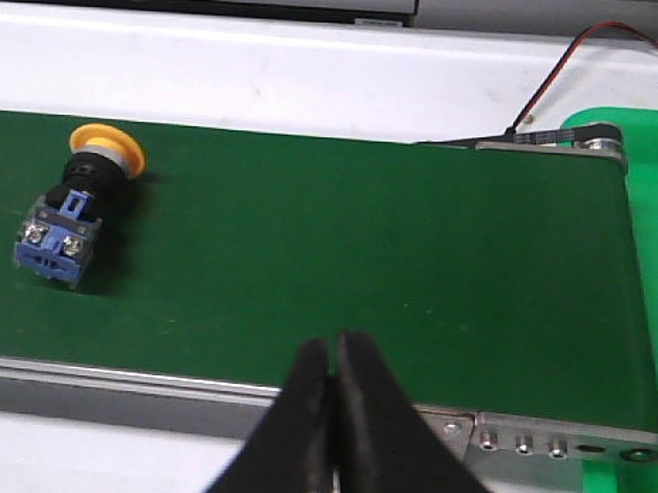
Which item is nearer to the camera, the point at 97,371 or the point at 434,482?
the point at 434,482

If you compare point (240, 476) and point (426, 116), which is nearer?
point (240, 476)

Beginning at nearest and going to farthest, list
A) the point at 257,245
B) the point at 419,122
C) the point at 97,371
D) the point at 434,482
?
1. the point at 434,482
2. the point at 97,371
3. the point at 257,245
4. the point at 419,122

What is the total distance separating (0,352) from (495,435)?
8.58 inches

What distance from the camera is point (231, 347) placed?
0.315 m

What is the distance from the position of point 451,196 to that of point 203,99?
22.1cm

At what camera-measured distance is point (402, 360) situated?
0.310 meters

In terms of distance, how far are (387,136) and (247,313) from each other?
19.9 centimetres

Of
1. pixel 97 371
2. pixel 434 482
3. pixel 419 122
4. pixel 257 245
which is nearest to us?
pixel 434 482

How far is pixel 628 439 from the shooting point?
287mm

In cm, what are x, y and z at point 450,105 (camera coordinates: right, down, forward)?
(8.6, -10.0, 48.9)

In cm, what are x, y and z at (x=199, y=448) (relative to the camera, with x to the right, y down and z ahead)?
(-6.5, 10.0, 35.8)

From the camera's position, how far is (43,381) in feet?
1.037

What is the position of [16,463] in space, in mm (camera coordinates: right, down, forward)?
(-153, 106, 352)

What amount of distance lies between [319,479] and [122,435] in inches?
12.32

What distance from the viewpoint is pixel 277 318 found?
323 millimetres

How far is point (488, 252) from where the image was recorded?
0.341 m

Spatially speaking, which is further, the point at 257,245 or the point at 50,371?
the point at 257,245

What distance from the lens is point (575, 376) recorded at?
0.304m

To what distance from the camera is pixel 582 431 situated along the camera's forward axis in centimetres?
29.0

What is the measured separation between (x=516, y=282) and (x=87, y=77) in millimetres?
352

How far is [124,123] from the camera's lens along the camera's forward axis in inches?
15.40

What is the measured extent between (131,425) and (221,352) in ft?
0.276
